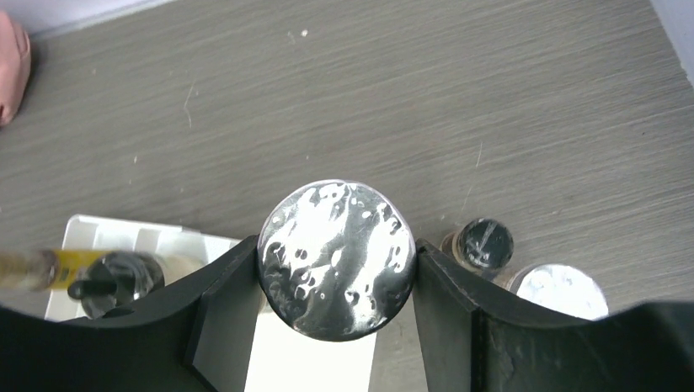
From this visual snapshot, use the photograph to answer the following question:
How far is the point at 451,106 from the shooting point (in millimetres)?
417

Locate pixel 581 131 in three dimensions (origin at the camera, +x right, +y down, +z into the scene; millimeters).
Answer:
(255, -70, 396)

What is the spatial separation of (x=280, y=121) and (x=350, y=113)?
84 mm

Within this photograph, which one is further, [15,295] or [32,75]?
[32,75]

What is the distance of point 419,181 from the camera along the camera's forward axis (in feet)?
1.322

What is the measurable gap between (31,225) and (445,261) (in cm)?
53.1

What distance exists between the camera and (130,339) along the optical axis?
54mm

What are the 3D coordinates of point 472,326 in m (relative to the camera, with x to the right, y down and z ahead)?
(0.027, 0.028, 0.076)

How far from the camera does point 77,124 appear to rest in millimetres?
461

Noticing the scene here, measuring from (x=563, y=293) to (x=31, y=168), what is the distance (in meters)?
0.592

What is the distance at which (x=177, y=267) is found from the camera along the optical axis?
344mm

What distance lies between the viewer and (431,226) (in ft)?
1.284

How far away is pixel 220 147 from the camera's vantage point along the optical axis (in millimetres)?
435

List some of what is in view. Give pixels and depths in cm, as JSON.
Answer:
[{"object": "loose shaker", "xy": [557, 291], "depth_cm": 22.7}, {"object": "held shaker", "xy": [337, 260], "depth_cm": 12.7}]

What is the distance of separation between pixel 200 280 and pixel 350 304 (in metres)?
0.053

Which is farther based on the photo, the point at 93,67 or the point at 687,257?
the point at 93,67

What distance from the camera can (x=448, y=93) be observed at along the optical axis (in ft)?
1.379

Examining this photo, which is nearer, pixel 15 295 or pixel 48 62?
pixel 15 295
